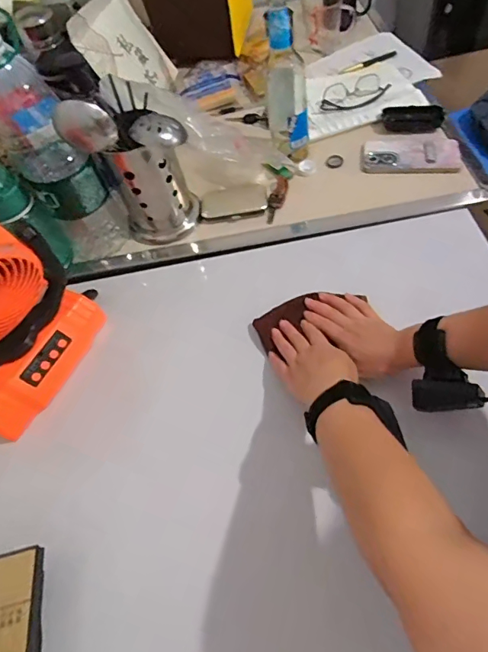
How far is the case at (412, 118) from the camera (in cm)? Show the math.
Edges: (380, 121), (444, 118)
True span across the view ≈ 11.9 cm
Span in the image = √((444 - 380)² + (121 - 118)²) = 64 px
Focal length ≈ 450 px
Distance = focal length · true span / span in the image = 450 · 11.9 / 64 = 83.7 cm
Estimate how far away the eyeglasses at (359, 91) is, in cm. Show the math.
Edges: (318, 102), (391, 86)
True span across the view ≈ 14.2 cm
Span in the image = √((391 - 318)² + (102 - 86)²) = 75 px
Distance = focal length · true span / span in the image = 450 · 14.2 / 75 = 85.2 cm
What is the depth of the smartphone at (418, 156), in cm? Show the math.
Edges: (360, 154), (461, 153)
True span across the view ≈ 17.3 cm
Span in the image = √((461 - 360)² + (154 - 153)²) = 101 px
Distance = focal length · true span / span in the image = 450 · 17.3 / 101 = 77.1 cm
